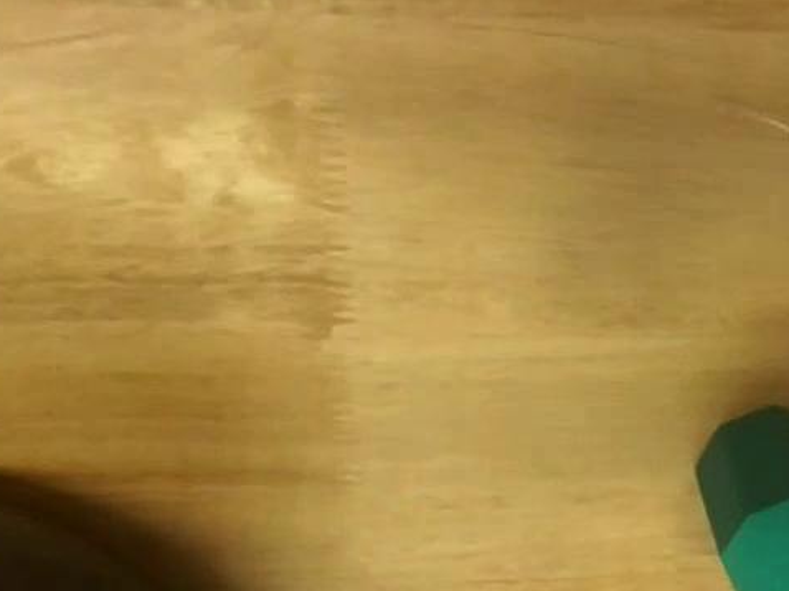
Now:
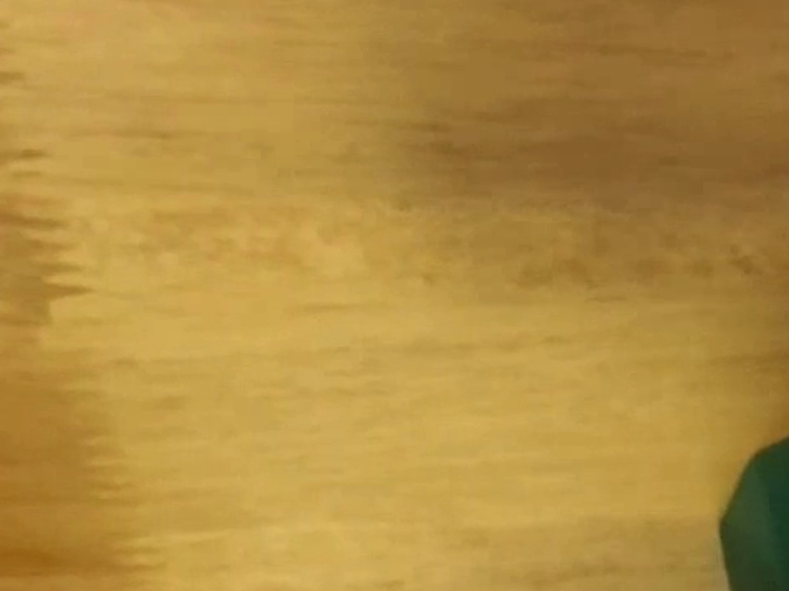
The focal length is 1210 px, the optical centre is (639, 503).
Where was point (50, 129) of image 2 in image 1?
[355, 236]
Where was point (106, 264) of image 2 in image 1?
[369, 307]
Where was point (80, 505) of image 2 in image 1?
[320, 443]
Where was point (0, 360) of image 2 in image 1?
[296, 358]
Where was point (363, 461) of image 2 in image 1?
[492, 423]
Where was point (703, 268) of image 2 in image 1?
[699, 322]
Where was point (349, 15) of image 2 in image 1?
[527, 186]
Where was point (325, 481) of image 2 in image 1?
[468, 433]
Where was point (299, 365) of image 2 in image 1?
[465, 366]
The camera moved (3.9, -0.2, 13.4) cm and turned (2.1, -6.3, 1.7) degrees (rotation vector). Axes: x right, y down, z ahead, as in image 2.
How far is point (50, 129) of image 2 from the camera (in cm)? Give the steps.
Same point in image 1: (355, 236)
Lens distortion: small
Without the rotation = (355, 236) rotated by (-2.1, 6.3, -1.7) degrees = (487, 293)
Disparity in x = 487 - 50 = 437 px
Pixels from centre = 487 - 639 = -152 px
Depth = (focal length × move right - pixels from centre × move ahead) / disparity = (1210 × 3.9 - (-152) × 13.4) / 437 = (4719 - (-2036.8)) / 437 = 6755.8 / 437 = 15.5 cm
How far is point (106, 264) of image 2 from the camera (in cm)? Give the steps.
Same point in image 1: (369, 307)
Lens distortion: small
Without the rotation = (369, 307) rotated by (-2.1, 6.3, -1.7) degrees = (502, 361)
Disparity in x = 502 - 106 = 396 px
Pixels from centre = 502 - 639 = -137 px
Depth = (focal length × move right - pixels from centre × move ahead) / disparity = (1210 × 3.9 - (-137) × 13.4) / 396 = (4719 - (-1835.8)) / 396 = 6554.8 / 396 = 16.6 cm
